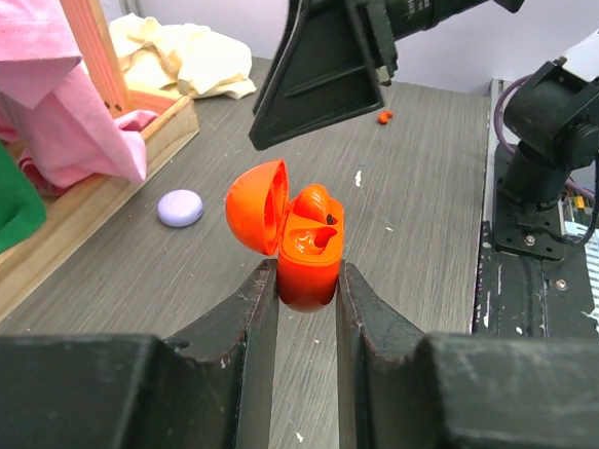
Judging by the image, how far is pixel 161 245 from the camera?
42.9 centimetres

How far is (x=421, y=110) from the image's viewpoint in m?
0.622

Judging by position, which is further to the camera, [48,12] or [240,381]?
[48,12]

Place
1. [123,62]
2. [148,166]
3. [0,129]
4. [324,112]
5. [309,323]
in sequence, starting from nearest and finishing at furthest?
1. [324,112]
2. [309,323]
3. [0,129]
4. [148,166]
5. [123,62]

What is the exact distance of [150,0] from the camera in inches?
31.82

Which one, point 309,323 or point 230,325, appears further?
point 309,323

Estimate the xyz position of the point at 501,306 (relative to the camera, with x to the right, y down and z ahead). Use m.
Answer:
(0.191, 0.077, 0.373)

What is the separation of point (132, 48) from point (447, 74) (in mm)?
525

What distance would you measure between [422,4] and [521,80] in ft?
1.070

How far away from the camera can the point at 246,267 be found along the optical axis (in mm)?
408

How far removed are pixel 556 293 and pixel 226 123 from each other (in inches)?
18.33

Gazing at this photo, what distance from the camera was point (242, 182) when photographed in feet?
0.426

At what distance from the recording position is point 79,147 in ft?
1.177

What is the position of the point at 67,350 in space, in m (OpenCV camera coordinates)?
(-0.020, 0.011, 0.034)

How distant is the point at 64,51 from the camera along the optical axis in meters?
0.243

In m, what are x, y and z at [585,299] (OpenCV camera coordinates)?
(0.271, 0.071, 0.372)

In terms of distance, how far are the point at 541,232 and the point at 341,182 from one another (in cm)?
23.0

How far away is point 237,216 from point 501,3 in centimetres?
25.6

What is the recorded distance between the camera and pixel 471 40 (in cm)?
66.3

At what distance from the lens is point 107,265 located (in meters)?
0.411

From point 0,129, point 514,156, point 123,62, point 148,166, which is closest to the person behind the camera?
point 0,129

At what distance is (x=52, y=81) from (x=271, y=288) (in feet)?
0.858

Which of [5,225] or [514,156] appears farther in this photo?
[514,156]
